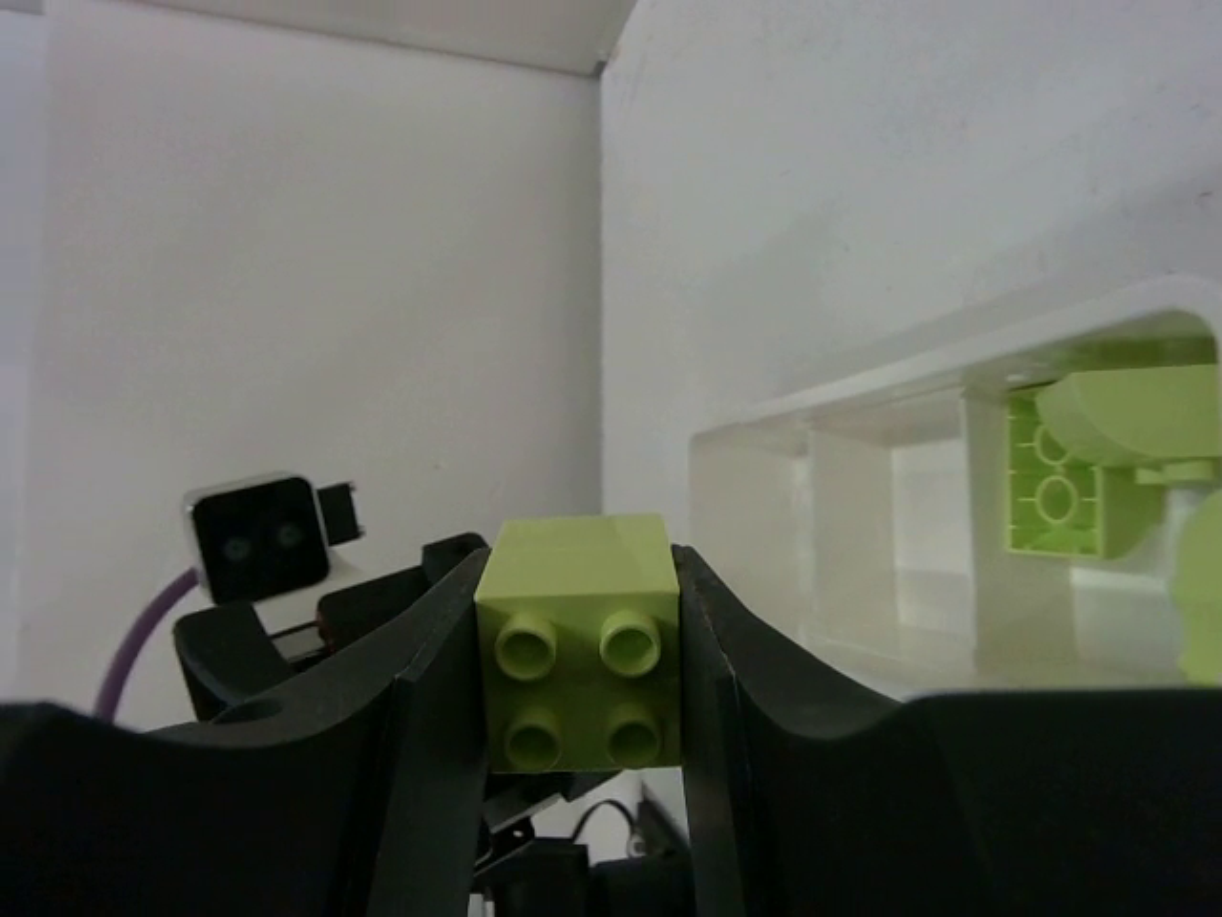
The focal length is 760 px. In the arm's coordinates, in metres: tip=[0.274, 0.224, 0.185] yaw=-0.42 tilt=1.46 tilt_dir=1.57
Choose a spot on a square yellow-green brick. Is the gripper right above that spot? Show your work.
Square yellow-green brick: at (579, 593)
Where the gripper would land: (1213, 576)
Offset right in the image ≈ 0.033 m, after correcting for the viewing angle (in raw pixels, the point is left of the landing spot)
Offset up in the image ≈ -0.009 m
Image right, in the arm's axes = (cos(yaw), sin(yaw)) = (cos(-0.42), sin(-0.42)) = (0.913, -0.408)
Image up, in the arm's axes = (-sin(yaw), cos(yaw)) = (0.408, 0.913)
Move = offset right × image right + offset up × image up = 0.033 × (0.913, -0.408) + (-0.009) × (0.408, 0.913) = (0.026, -0.022) m
Target = tip + move = (0.274, 0.224) + (0.026, -0.022) = (0.300, 0.202) m
Distance to move = √(0.026² + (-0.022)²) = 0.034 m
Lined up (within 0.02 m)? 0.034 ≥ 0.02, so no
